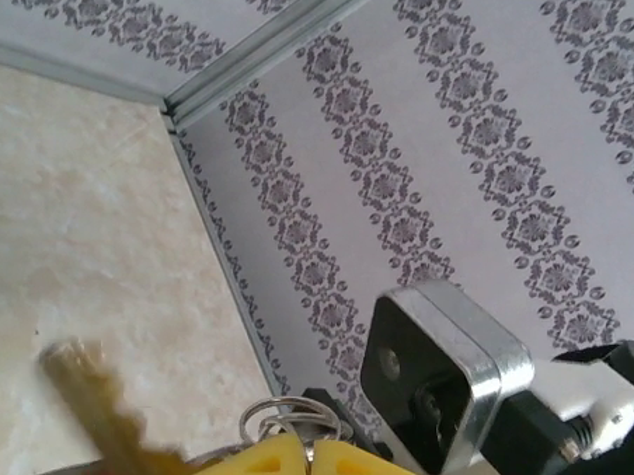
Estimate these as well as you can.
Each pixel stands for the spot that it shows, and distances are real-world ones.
Point 378,63 to point 319,30, how far? Reply in plain English. -> approx 93 millimetres
What's the distance from my viewpoint to point 550,52? Reply in plain English. -> Estimated at 605 millimetres.
How far is point 319,30 from me, looking through this camera? Reply in plain English. -> 714 millimetres or so.
What is the depth value of point 255,226? Reply in plain English. -> Approximately 763 millimetres.
